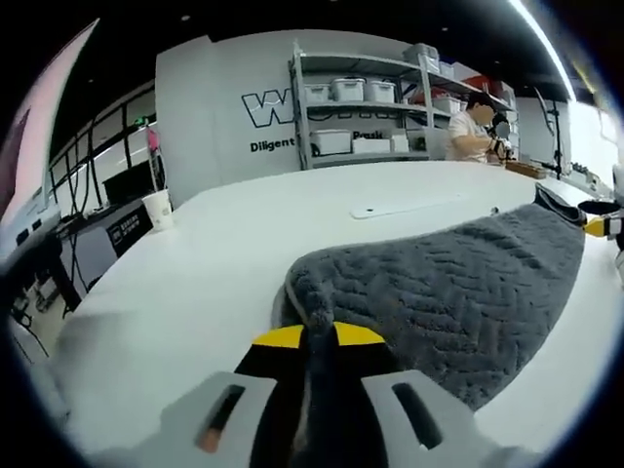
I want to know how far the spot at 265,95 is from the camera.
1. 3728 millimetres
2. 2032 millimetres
2.
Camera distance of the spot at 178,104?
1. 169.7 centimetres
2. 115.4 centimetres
1.
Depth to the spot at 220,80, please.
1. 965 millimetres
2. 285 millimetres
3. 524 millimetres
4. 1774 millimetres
4.
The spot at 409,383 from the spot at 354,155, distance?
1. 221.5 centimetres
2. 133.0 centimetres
1.
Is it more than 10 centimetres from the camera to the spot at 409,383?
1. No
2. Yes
1.
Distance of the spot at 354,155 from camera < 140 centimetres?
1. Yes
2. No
2.
